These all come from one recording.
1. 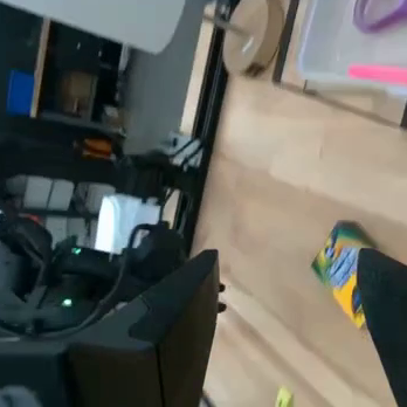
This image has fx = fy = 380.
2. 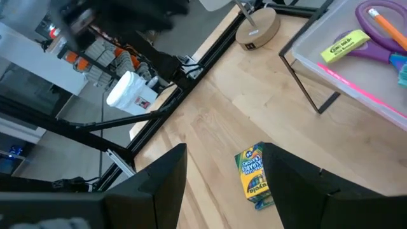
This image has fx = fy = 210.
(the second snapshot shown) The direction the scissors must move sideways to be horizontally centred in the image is left.
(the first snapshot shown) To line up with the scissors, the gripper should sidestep right.
